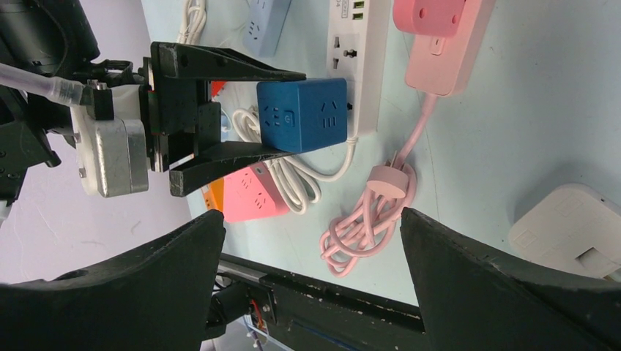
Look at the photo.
In a Cartesian frame with y pointing up over the image, would subtracting the y of the blue plastic cube socket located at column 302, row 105 from the y of the white plastic power strip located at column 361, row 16 give a positive or negative number?
Answer: Positive.
Sliding a ruler held flat across the picture from its top edge downward, which of the white plastic power strip or the blue plastic cube socket does the ruler reach first?
Answer: The white plastic power strip.
